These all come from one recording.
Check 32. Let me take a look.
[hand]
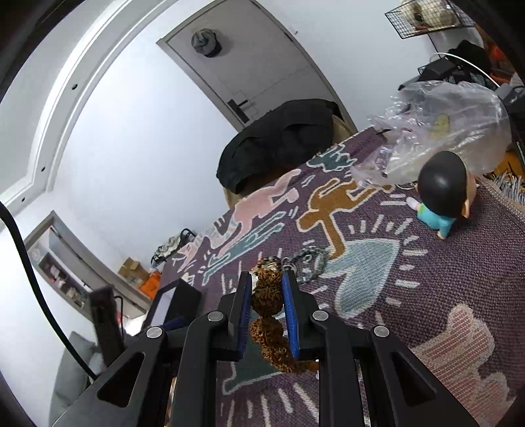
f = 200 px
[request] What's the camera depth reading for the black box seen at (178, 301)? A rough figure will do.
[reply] 334 mm
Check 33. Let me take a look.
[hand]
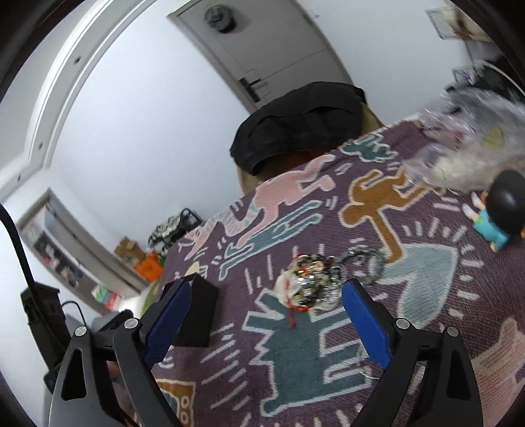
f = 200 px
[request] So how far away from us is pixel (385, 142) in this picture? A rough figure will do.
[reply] 348 mm
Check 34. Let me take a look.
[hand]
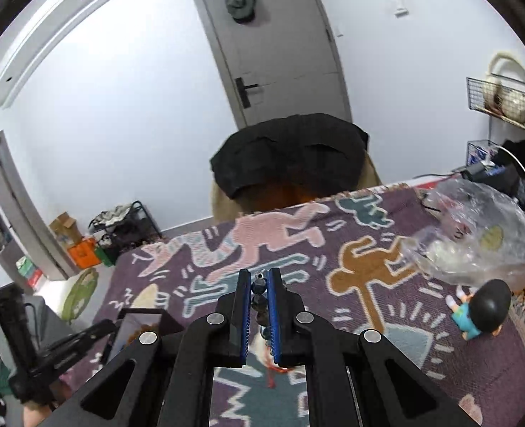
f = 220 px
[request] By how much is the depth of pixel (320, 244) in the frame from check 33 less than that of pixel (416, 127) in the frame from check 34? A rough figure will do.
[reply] 514 mm
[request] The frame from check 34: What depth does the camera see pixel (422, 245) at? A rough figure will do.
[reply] 278 mm
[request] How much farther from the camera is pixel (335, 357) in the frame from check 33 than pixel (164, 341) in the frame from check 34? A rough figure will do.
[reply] 99 mm
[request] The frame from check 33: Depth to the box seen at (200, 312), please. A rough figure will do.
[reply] 290 mm
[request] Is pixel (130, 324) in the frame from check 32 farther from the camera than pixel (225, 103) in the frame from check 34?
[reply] Yep
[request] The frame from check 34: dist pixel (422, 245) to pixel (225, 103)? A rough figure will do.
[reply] 1515 mm
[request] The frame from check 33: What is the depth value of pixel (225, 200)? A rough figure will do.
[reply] 1919 mm
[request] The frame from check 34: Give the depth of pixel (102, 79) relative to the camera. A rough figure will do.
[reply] 1145 mm
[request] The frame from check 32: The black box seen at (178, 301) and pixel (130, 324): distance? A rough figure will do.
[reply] 3247 mm
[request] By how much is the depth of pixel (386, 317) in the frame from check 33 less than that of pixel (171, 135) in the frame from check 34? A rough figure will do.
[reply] 1428 mm
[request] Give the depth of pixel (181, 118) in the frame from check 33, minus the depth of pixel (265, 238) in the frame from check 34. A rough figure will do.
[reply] 959 mm
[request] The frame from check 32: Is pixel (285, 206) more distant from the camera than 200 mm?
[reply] Yep
